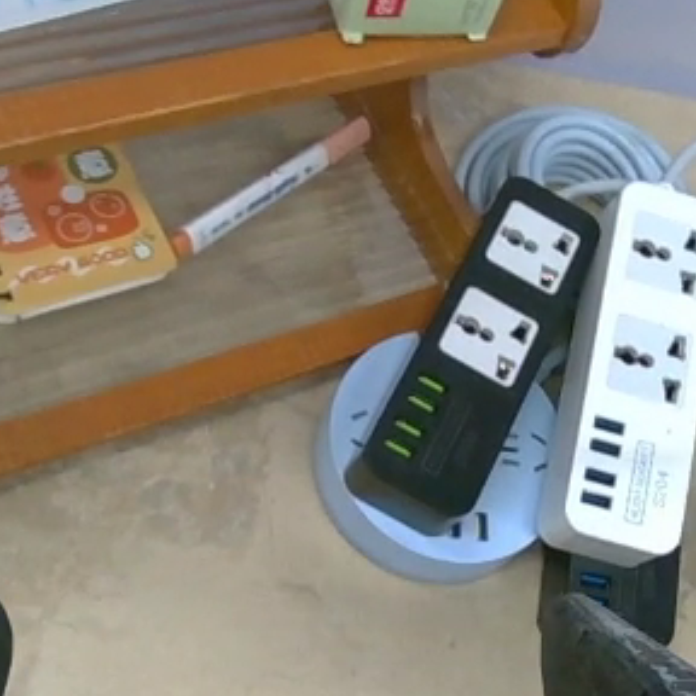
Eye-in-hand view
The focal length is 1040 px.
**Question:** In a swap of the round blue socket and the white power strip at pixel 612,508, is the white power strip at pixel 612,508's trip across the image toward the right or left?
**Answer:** left

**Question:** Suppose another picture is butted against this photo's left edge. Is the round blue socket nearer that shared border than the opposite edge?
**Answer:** no

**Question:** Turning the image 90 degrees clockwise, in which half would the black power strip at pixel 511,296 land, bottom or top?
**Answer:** bottom

